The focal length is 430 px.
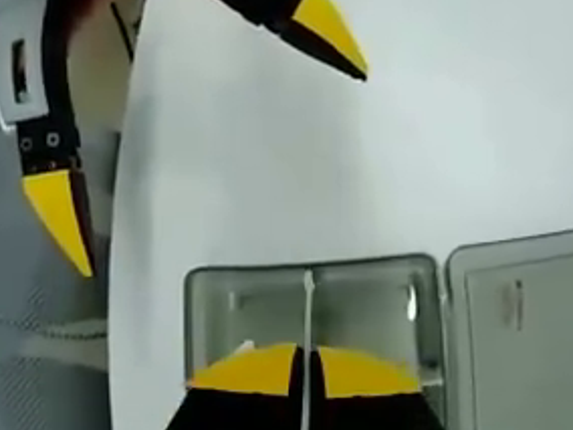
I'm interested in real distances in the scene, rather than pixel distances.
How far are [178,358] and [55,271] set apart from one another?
11.1 cm

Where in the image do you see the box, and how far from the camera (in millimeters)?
(245, 315), 230 millimeters

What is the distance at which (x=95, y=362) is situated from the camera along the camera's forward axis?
0.920 ft

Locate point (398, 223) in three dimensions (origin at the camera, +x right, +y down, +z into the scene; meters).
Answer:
(0.061, 0.005, 0.228)

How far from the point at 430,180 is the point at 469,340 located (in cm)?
9.4

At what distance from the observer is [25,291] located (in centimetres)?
25.5

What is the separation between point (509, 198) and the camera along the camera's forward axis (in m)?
0.215

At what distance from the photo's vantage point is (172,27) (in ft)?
1.002

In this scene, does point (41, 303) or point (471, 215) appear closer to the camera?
point (471, 215)

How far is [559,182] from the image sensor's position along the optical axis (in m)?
0.208

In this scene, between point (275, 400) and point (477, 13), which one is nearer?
point (275, 400)

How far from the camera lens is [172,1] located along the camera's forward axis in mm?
314

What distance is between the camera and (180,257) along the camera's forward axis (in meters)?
0.255

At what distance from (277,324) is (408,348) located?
70 mm

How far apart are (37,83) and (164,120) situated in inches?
5.59

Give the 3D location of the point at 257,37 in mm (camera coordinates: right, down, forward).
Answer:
(-22, -124, 282)

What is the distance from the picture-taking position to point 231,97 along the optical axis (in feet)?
0.897
